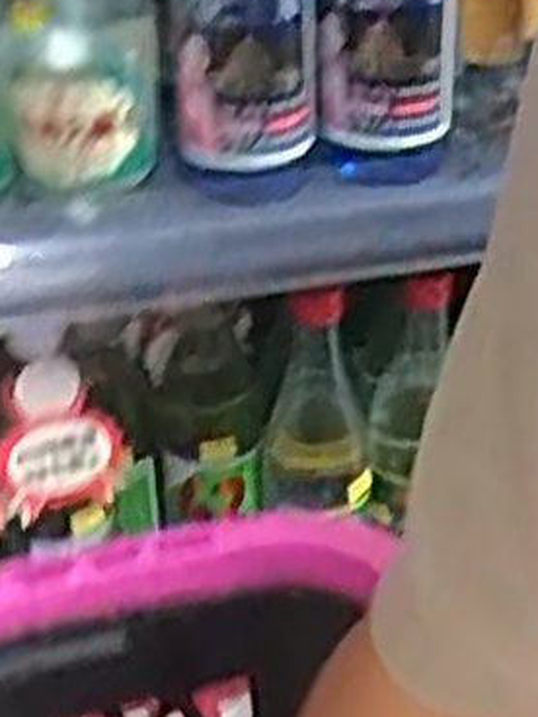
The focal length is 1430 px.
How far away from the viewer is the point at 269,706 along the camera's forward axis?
67.7 centimetres

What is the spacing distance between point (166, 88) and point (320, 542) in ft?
0.73

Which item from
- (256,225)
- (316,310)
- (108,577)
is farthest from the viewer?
(316,310)

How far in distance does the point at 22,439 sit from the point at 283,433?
0.15 meters

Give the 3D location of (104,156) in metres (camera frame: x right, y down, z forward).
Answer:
(-0.076, -0.093, 0.659)

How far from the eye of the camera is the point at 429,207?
721mm

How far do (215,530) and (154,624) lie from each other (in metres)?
0.05

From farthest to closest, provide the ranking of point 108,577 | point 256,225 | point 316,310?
point 316,310, point 256,225, point 108,577

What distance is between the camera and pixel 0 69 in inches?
25.49

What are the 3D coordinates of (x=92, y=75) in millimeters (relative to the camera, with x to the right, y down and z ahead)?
(-80, -128, 644)

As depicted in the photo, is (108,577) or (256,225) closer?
(108,577)

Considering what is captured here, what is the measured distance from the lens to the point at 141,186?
0.68 m

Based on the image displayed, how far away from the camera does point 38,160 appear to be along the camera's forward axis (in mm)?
661

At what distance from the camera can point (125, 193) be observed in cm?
67.4

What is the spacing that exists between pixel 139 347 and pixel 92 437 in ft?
0.33

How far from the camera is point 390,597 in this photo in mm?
366

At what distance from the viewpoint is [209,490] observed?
0.88 m

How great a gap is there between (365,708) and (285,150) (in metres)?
0.35

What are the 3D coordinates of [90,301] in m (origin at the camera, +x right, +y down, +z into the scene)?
(-0.088, -0.028, 0.705)

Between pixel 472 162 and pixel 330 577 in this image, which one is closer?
pixel 330 577

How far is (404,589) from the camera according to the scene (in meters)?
0.36

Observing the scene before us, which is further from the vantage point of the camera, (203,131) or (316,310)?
(316,310)

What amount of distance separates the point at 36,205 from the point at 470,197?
218 mm
